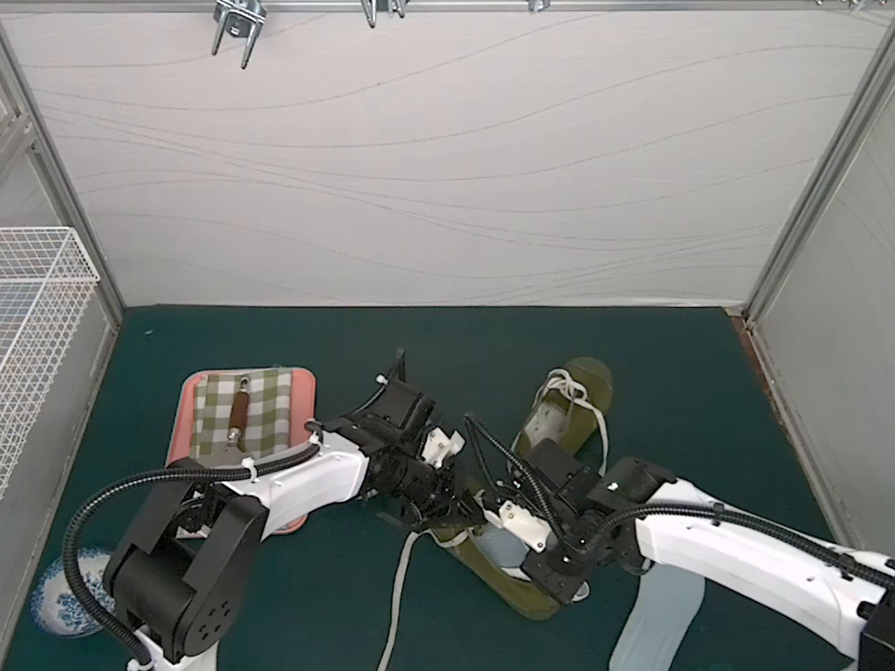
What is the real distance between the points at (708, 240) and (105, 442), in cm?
106.2
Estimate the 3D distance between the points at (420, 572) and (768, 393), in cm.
67.3
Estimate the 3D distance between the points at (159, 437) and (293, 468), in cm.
53.5
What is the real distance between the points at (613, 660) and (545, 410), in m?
0.380
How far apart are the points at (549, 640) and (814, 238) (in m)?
0.792
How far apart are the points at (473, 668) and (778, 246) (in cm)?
86.9
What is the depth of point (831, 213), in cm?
107.0
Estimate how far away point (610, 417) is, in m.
1.072
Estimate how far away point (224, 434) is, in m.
1.040
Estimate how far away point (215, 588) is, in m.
0.492
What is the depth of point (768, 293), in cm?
121.2
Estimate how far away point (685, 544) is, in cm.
54.7
